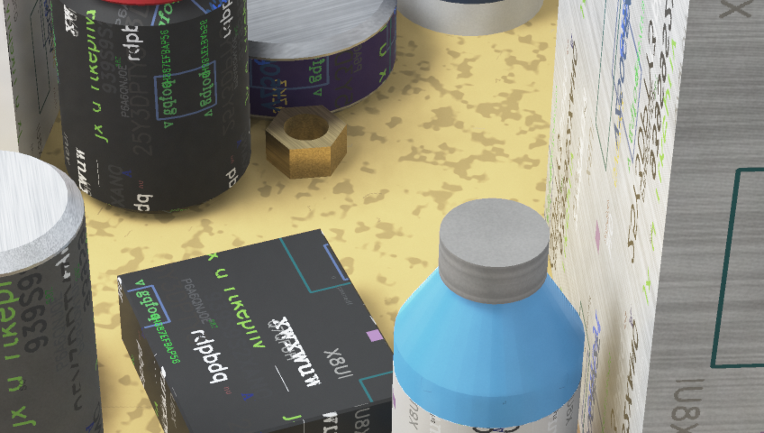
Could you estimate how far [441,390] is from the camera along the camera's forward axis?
64.5 cm

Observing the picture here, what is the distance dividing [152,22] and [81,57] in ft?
0.10

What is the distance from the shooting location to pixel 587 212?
71.7 centimetres

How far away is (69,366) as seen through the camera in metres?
0.64

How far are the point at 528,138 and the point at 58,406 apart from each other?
0.28 metres

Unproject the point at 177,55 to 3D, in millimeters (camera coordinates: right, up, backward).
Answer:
(-68, 54, -787)

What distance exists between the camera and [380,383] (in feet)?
2.37

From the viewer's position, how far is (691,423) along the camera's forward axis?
0.62 metres

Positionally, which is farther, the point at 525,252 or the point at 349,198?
the point at 349,198

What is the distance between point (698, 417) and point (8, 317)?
7.21 inches

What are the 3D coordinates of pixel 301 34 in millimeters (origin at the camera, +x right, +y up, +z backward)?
(-29, 66, -861)

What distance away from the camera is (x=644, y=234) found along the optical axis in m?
0.61

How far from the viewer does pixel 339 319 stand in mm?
746

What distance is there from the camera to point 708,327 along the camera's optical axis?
60.3 cm

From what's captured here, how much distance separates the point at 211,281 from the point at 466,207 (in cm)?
13.9

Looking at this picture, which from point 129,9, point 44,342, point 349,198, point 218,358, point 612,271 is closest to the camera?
point 44,342

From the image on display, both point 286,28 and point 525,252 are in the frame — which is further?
point 286,28
